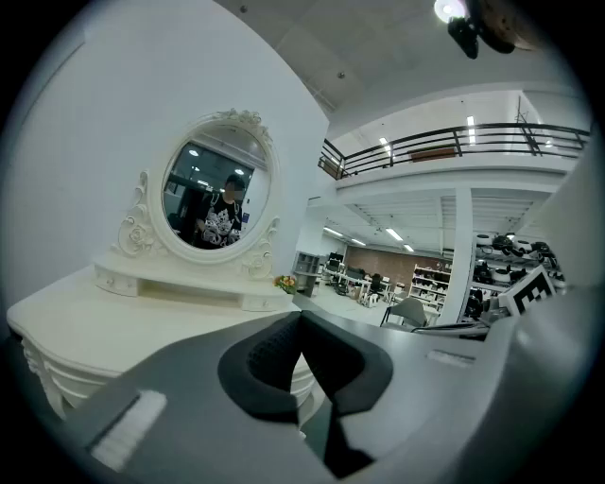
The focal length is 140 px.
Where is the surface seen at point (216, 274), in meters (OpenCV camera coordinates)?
(-0.358, 0.136, 0.527)

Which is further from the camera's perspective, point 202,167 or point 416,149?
point 416,149

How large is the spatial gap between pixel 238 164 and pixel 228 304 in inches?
23.87

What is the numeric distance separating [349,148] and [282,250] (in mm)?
4296

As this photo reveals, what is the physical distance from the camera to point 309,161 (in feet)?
2.588

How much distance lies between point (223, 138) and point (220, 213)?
1.113 ft

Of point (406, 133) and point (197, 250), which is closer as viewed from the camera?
point (197, 250)

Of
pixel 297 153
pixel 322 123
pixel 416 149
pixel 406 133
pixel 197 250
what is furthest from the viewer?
pixel 406 133

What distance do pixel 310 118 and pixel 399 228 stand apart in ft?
14.873

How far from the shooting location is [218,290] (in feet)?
1.450

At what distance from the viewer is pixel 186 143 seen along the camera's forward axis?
16.11 inches

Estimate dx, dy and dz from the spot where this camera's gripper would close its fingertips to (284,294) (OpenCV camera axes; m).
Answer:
(-0.089, 0.174, 0.477)

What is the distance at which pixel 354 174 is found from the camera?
10.456ft

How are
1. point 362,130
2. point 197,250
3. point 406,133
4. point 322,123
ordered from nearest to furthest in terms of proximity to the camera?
1. point 197,250
2. point 322,123
3. point 406,133
4. point 362,130

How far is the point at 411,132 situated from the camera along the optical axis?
262.6cm

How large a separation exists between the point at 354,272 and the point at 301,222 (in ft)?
15.394

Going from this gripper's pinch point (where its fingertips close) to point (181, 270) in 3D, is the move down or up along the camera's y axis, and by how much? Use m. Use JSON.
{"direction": "down", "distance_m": 0.058}

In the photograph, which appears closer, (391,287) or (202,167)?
(202,167)

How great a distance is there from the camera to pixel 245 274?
0.606 m

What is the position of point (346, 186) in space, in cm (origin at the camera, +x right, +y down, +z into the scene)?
(96.1, -121.5, 296.0)

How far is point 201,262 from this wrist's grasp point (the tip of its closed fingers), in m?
0.547

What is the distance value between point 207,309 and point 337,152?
393.3 cm

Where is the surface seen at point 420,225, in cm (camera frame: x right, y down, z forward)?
(351.6, -48.5, 356.1)

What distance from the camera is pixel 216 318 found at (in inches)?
15.48

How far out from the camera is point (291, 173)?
71.1cm

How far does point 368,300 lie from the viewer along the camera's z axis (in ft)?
13.823

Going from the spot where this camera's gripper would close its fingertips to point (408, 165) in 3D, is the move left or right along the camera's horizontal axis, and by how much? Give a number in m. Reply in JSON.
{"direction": "right", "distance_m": 1.765}
